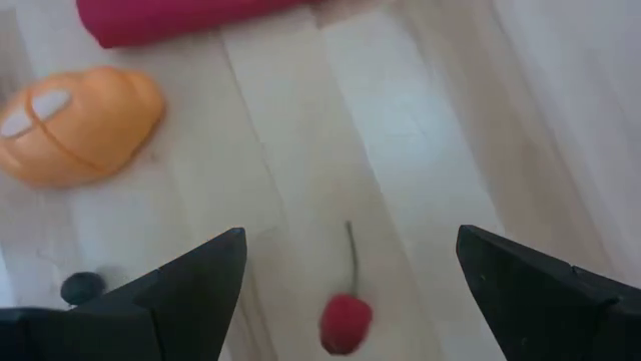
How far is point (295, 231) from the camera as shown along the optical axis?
0.468 ft

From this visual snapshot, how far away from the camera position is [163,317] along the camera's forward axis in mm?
61

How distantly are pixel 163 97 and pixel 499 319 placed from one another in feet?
0.517

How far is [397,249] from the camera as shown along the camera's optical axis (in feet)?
0.457

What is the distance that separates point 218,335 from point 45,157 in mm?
102

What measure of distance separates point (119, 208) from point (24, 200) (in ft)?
0.155

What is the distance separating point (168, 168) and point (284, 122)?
0.058 metres

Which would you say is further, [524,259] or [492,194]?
[492,194]

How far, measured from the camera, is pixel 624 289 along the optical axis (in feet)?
0.208

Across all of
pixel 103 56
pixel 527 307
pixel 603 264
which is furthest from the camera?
pixel 103 56

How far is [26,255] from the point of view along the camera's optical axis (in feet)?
0.490

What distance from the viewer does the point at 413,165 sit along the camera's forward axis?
14.2 cm

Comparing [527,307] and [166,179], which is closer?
[527,307]

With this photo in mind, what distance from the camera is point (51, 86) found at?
0.125m

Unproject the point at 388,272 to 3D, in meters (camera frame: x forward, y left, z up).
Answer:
(0.139, -0.029, -0.039)

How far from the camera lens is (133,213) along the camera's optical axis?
0.487ft

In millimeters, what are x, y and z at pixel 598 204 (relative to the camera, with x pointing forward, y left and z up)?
(135, -117, -9)
